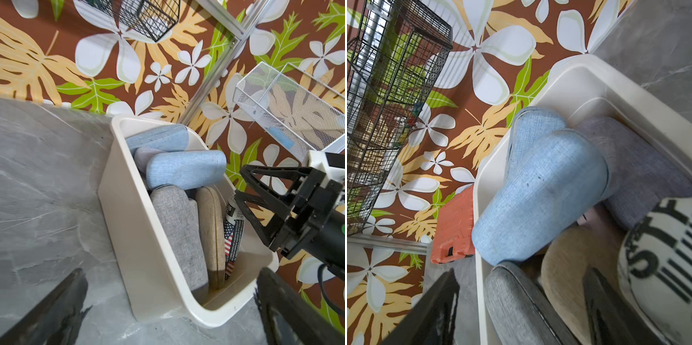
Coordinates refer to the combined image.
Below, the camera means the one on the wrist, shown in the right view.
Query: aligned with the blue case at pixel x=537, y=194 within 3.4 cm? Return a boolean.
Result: True
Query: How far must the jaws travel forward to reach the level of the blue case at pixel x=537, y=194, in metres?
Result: Roughly 0.059 m
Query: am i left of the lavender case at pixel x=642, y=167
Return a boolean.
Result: True
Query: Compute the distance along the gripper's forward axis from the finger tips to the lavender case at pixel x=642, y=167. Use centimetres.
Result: Roughly 9.2 cm
